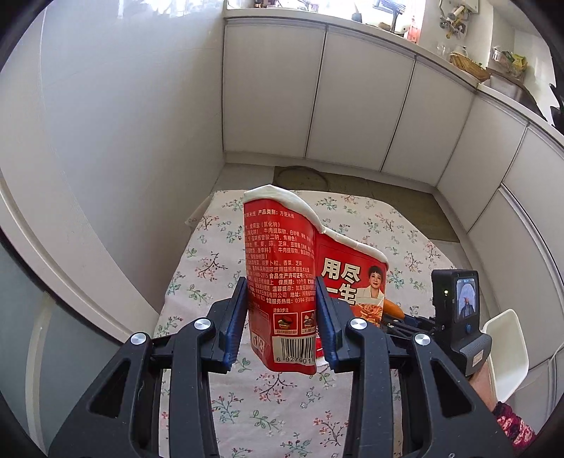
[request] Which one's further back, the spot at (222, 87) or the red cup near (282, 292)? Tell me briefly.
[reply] The spot at (222, 87) sits farther back.
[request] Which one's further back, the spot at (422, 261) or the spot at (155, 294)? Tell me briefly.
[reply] The spot at (155, 294) sits farther back.
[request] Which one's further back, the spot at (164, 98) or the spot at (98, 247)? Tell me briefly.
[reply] The spot at (164, 98) sits farther back.
